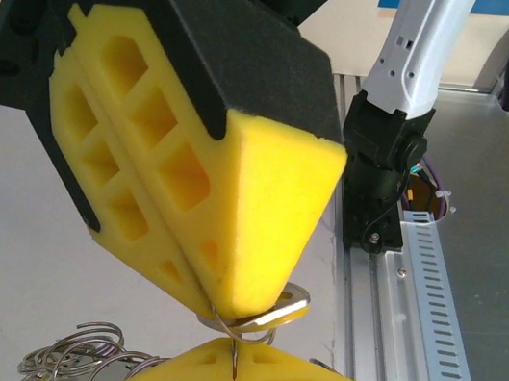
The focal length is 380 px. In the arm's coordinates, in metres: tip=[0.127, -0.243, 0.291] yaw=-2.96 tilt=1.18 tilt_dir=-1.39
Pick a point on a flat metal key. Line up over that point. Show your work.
Flat metal key: pixel (270, 312)
Where the gripper would land: (236, 358)
Gap right in the picture ≈ 0.007 m
Gap up in the picture ≈ 0.000 m
Picture right, in the arm's axes = (cos(yaw), sin(yaw)) = (cos(-2.96), sin(-2.96)) = (-0.984, -0.181)
Picture up, in the arm's axes = (-sin(yaw), cos(yaw)) = (0.181, -0.984)
Move = gap right × picture right + gap up × picture up = 0.007 × (-0.984, -0.181) + 0.000 × (0.181, -0.984) = (-0.007, -0.001) m
New position = tip + move = (0.127, -0.243) + (-0.007, -0.001) = (0.120, -0.244) m
Distance to move = √((-0.007)² + (-0.001)²) = 0.007 m
Lined up before the move (within 0.02 m)? 0.007 < 0.02, so yes
